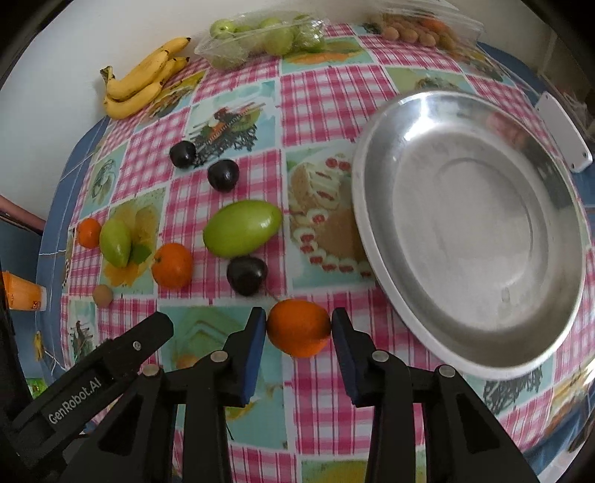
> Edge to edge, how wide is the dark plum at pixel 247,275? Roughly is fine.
About 0.03 meters, judging by the image.
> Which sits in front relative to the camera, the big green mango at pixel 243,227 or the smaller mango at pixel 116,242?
Should be the big green mango.
